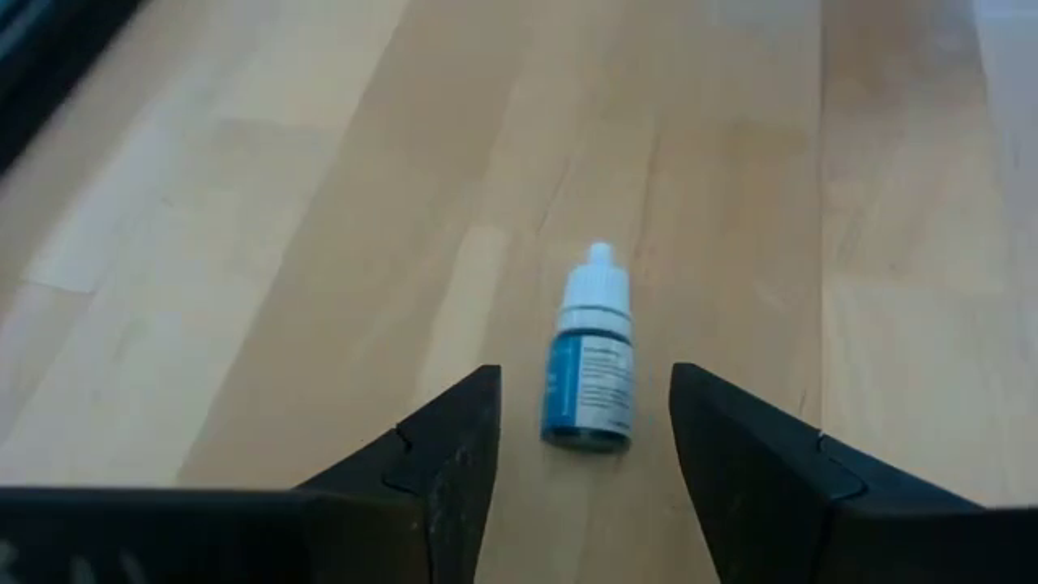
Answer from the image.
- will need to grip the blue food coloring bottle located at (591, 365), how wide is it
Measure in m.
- 0.019 m
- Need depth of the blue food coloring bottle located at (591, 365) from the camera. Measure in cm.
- 11.7 cm
